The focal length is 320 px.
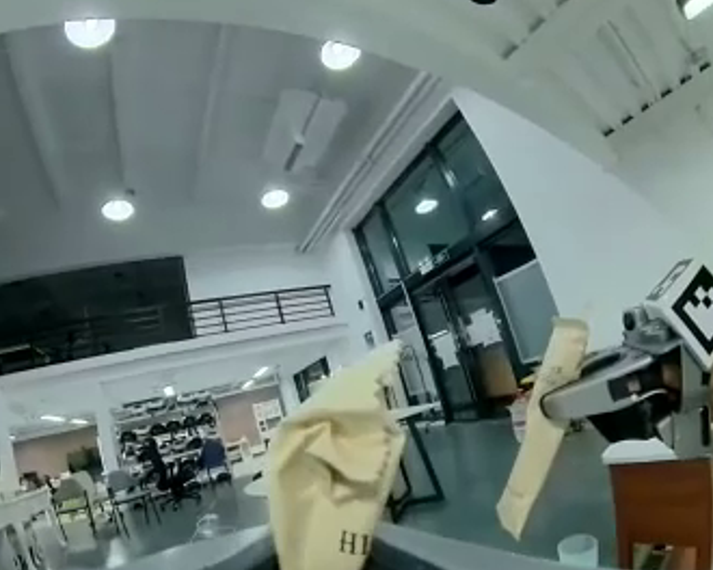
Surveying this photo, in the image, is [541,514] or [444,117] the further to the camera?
[444,117]

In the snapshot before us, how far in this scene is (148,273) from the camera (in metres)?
6.41

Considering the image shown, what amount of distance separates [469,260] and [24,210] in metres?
8.50

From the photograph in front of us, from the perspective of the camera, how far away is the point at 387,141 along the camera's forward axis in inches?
223.99

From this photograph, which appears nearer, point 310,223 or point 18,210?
point 18,210

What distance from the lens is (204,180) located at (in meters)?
6.35

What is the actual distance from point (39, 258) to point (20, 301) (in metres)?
1.28

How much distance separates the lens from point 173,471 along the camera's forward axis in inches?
173.11

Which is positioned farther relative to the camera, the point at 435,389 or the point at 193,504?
the point at 435,389

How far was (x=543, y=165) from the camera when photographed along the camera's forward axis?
12.395 feet

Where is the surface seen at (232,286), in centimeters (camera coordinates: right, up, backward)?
(-273.1, 4.1, -694.4)

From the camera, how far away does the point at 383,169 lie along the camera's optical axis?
6068 millimetres

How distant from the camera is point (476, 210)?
204.37 inches

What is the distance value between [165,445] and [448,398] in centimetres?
537.0

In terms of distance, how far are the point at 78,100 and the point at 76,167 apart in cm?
147.1

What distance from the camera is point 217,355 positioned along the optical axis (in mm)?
5850

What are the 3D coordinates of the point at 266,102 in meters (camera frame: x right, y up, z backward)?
(-1.456, 3.249, -5.434)

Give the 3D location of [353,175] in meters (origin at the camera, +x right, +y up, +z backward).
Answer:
(-0.037, 2.076, -6.282)

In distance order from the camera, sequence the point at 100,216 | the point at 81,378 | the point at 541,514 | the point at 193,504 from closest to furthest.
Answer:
the point at 541,514
the point at 193,504
the point at 81,378
the point at 100,216

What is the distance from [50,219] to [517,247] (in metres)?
8.53

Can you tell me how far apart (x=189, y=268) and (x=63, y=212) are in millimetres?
2983

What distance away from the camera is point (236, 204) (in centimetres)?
730.4

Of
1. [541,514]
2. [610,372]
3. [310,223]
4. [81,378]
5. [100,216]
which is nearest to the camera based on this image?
[610,372]
